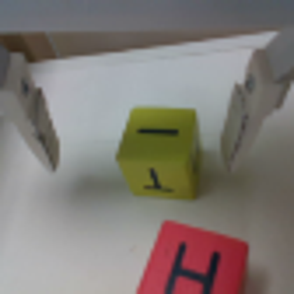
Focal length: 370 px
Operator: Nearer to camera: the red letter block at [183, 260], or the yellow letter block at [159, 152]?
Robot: In the depth comparison of the red letter block at [183, 260] and the yellow letter block at [159, 152], the closer one is the red letter block.
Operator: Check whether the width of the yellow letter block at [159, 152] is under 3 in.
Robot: Yes
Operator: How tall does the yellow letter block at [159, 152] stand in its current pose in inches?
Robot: In this pose, the height of the yellow letter block at [159, 152] is 1.5 in.
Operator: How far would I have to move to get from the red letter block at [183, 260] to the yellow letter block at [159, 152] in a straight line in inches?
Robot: Measured in 3D, the distance from the red letter block at [183, 260] to the yellow letter block at [159, 152] is 2.0 in.
